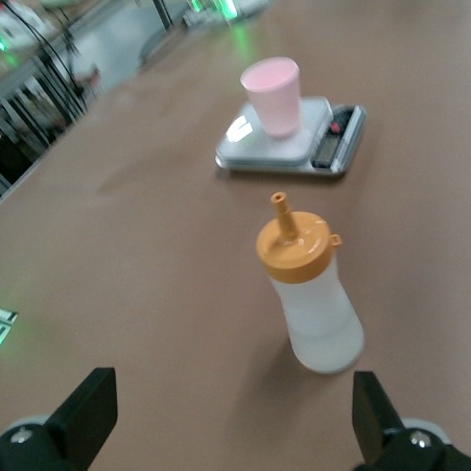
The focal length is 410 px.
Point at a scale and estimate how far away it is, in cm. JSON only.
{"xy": [321, 148], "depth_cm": 56.6}
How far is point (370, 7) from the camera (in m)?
0.866
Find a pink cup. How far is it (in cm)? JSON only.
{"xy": [269, 83], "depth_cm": 53.3}
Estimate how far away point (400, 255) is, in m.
0.442
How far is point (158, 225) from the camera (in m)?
0.586
